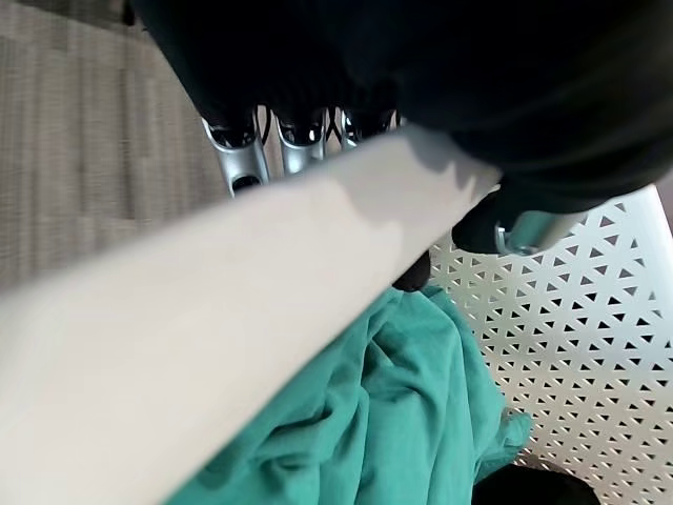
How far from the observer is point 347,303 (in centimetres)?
6.7

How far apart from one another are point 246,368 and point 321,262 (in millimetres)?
23

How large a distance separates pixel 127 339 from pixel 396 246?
5.1 cm

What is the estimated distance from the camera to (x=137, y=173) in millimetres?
590

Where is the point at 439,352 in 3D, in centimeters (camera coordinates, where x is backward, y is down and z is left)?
(-18.1, 4.5, -5.3)

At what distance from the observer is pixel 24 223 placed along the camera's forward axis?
48.7 cm

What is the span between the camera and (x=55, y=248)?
498mm

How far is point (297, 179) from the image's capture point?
0.068m

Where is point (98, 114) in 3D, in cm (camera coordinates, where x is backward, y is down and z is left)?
(-57.5, -27.5, 42.7)

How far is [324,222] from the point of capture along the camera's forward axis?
0.210 ft

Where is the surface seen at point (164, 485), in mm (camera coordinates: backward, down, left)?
(-50, 33, 27)

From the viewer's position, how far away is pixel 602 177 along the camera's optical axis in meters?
0.060

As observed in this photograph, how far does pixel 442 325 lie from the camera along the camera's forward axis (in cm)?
19.5

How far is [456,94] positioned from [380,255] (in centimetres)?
3.2

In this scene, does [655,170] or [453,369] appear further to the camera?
[453,369]

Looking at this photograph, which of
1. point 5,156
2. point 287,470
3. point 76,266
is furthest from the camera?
point 5,156

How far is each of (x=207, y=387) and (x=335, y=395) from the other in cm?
8.9

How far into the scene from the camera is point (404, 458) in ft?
0.474

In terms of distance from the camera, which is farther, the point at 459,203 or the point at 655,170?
the point at 459,203

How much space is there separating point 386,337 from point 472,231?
0.301 feet

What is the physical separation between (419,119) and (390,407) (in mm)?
129

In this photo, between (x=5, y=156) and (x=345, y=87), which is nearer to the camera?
(x=345, y=87)

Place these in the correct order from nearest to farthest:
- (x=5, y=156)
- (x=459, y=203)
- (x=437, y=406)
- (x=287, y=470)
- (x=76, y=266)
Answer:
(x=76, y=266) < (x=459, y=203) < (x=287, y=470) < (x=437, y=406) < (x=5, y=156)
